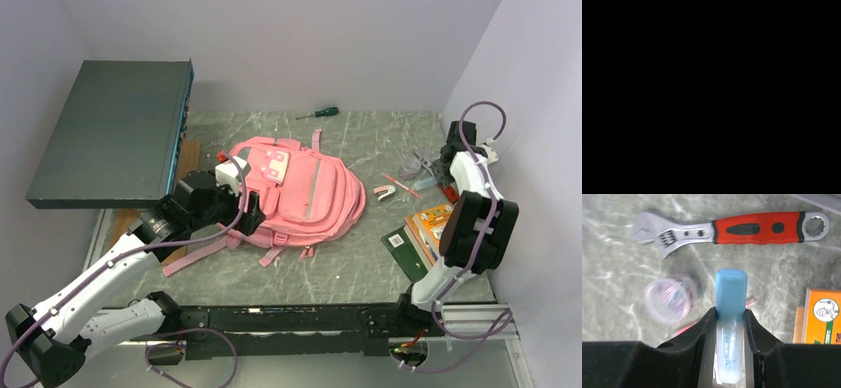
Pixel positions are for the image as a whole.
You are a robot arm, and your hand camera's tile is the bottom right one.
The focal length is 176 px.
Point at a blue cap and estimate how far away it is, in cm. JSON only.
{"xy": [731, 291], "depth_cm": 12.8}
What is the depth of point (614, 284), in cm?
29.9
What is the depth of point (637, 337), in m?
0.320
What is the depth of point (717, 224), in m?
0.214
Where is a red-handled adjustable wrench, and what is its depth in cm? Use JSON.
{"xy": [725, 232], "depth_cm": 21.3}
